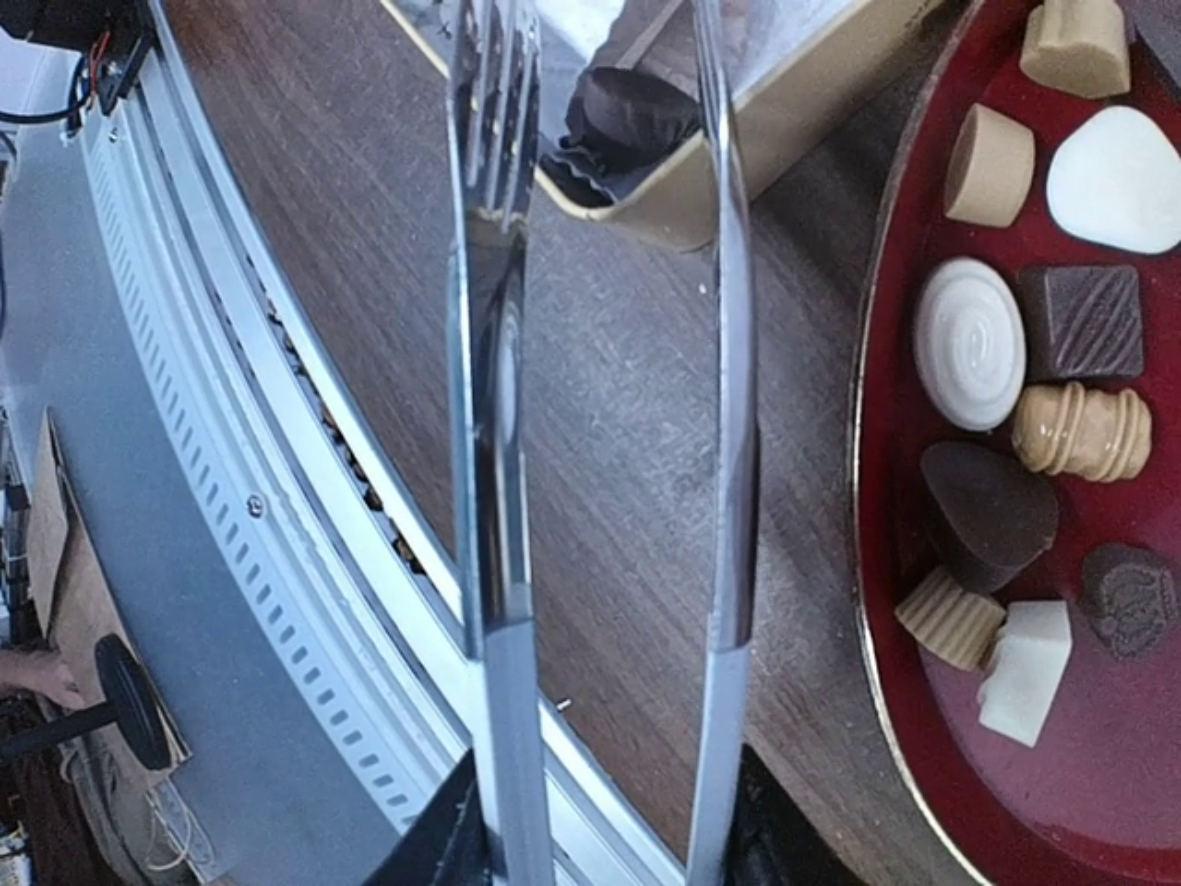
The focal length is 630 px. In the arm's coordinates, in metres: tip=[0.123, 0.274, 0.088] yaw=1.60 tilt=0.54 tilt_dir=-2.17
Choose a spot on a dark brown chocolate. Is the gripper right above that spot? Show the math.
Dark brown chocolate: pixel (993, 512)
Spot straight below the gripper: (609, 773)
Offset right in the picture ≈ 0.061 m
Offset up in the picture ≈ 0.035 m
Picture right, in the arm's axes = (cos(yaw), sin(yaw)) = (cos(1.60), sin(1.60)) = (-0.029, 1.000)
Picture up, in the arm's axes = (-sin(yaw), cos(yaw)) = (-1.000, -0.029)
Move = offset right × picture right + offset up × picture up = 0.061 × (-0.029, 1.000) + 0.035 × (-1.000, -0.029) = (-0.037, 0.060) m
Target = tip + move = (0.123, 0.274) + (-0.037, 0.060) = (0.086, 0.334) m
Length of the move = √((-0.037)² + 0.060²) = 0.070 m
Lined up (within 0.02 m)? 0.070 ≥ 0.02, so no
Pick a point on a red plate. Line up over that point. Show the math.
Red plate: pixel (1076, 811)
Spot straight below the gripper: (609, 773)
Offset right in the picture ≈ 0.110 m
Offset up in the picture ≈ -0.058 m
Picture right, in the arm's axes = (cos(yaw), sin(yaw)) = (cos(1.60), sin(1.60)) = (-0.029, 1.000)
Picture up, in the arm's axes = (-sin(yaw), cos(yaw)) = (-1.000, -0.029)
Move = offset right × picture right + offset up × picture up = 0.110 × (-0.029, 1.000) + (-0.058) × (-1.000, -0.029) = (0.055, 0.112) m
Target = tip + move = (0.123, 0.274) + (0.055, 0.112) = (0.178, 0.386) m
Length of the move = √(0.055² + 0.112²) = 0.125 m
Lined up to begin with (within 0.02 m)? 0.125 ≥ 0.02, so no
